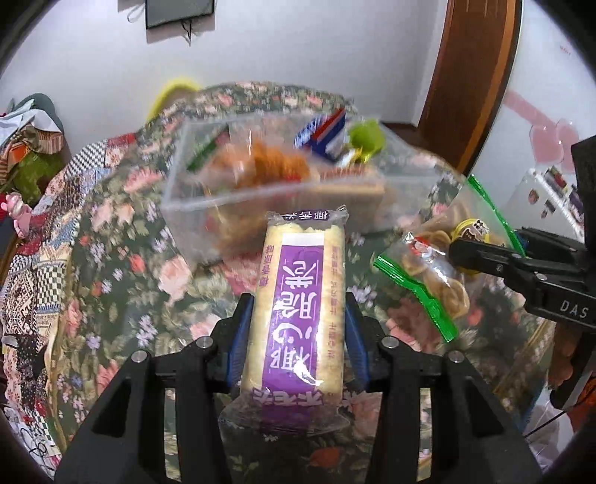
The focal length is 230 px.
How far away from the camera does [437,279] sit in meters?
0.136

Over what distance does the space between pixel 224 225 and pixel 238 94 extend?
1.934 feet

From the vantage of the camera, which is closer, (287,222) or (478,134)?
(287,222)

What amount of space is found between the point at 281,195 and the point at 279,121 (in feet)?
0.521

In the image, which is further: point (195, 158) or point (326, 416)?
point (195, 158)

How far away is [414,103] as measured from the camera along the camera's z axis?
1.812 meters

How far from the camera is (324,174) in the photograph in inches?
7.78

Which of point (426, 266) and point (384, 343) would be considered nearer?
point (384, 343)

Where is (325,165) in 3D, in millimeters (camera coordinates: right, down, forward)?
(25, -71, 205)

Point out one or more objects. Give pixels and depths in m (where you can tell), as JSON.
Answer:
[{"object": "clear plastic bin", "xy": [194, 209]}, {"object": "purple-and-yellow cracker pack", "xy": [300, 298], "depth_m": 0.104}, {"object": "cookie bag", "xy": [432, 268], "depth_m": 0.139}]

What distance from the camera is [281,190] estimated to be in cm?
16.0

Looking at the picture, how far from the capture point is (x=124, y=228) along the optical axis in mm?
210

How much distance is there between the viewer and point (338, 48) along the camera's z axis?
1.211m

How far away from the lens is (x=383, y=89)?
160.9 cm

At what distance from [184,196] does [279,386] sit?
0.142 meters

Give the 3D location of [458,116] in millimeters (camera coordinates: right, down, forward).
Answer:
(1396, -1087, 1413)

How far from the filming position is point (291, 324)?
0.096 m

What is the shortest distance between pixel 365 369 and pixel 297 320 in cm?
3.9
